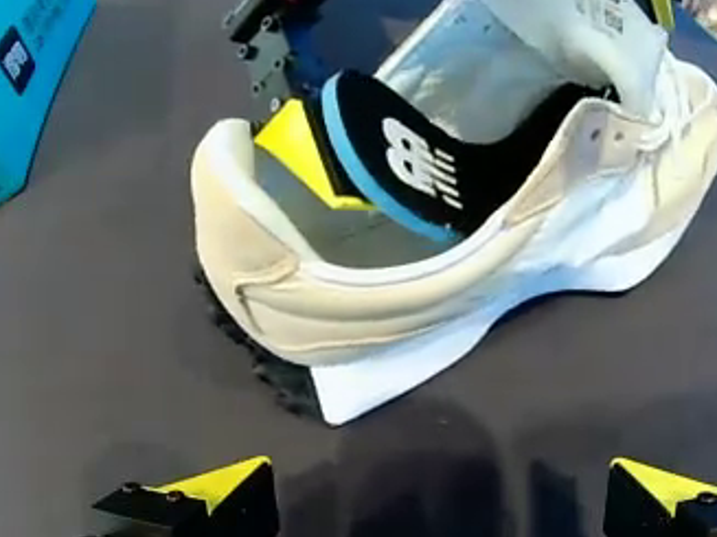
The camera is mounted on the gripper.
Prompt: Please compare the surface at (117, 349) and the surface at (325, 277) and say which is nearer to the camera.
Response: surface at (325, 277)

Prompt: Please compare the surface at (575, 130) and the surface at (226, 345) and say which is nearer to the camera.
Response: surface at (575, 130)

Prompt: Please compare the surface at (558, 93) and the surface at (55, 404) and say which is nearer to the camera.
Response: surface at (558, 93)

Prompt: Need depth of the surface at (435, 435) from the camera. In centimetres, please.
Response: 18.7

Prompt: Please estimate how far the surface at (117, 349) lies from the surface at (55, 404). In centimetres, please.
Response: 5.5

